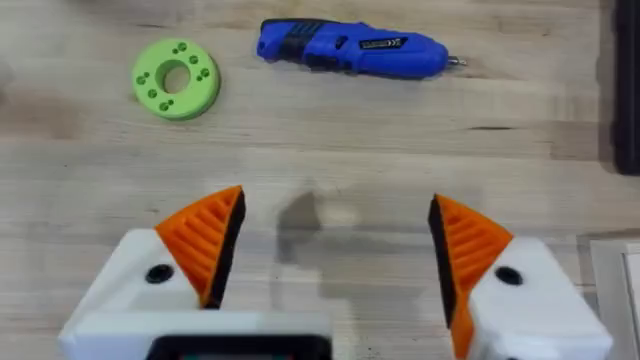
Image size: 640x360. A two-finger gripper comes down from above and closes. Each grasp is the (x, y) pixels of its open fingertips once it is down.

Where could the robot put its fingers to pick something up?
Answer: [[179, 83], [181, 33]]

